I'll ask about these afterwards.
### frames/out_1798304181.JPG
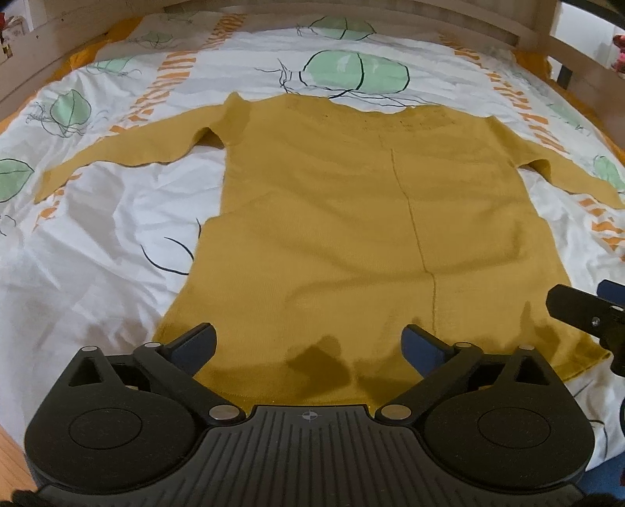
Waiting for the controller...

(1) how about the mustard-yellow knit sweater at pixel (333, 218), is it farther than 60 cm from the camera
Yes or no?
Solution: No
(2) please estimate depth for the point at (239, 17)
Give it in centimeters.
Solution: 84.0 cm
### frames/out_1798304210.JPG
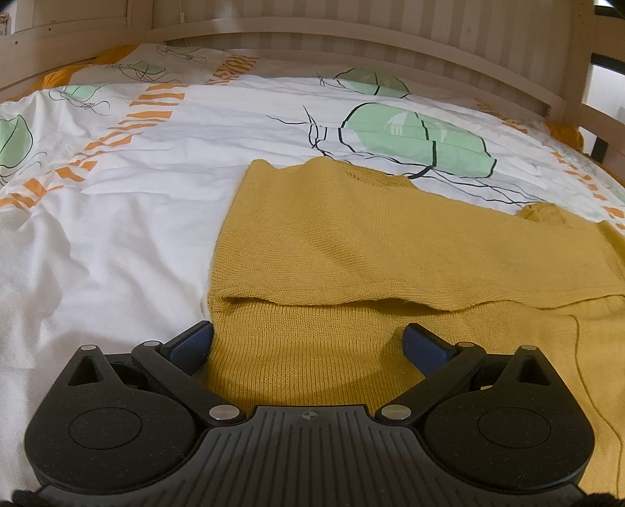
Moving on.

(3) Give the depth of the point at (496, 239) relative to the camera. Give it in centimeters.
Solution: 19.1 cm
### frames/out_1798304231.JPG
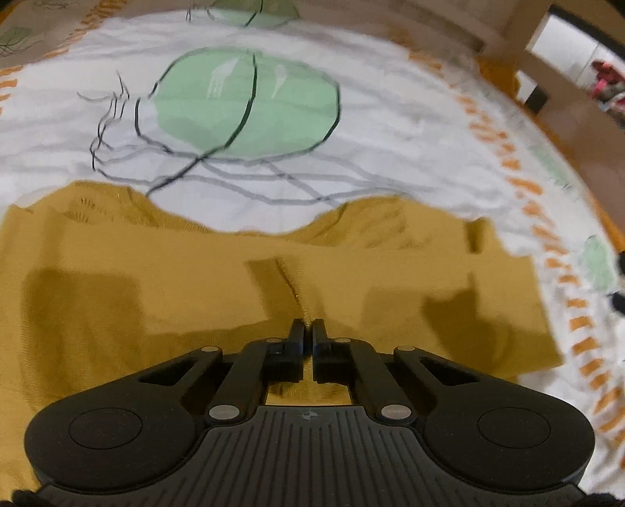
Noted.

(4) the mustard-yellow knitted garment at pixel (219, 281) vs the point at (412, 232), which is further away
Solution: The point at (412, 232)
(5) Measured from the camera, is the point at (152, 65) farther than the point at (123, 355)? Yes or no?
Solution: Yes
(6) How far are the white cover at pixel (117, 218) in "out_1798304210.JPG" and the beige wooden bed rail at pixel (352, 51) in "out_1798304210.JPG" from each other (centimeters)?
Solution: 112.7 cm
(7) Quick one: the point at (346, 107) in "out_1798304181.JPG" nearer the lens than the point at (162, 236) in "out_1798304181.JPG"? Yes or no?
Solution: No
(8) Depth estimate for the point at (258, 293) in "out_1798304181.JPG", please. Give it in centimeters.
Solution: 23.1 cm
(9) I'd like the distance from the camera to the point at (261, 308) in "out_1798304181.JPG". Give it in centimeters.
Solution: 22.4 cm
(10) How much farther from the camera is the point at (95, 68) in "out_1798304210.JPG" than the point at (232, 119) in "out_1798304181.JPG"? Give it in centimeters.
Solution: 9.5 cm
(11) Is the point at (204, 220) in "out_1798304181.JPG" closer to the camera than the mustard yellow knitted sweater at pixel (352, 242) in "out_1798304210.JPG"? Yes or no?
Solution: No
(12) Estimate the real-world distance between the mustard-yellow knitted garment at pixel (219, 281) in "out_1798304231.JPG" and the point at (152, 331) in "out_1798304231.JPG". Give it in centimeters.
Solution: 4.7 cm
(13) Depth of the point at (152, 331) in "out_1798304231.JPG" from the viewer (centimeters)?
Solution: 13.8 cm
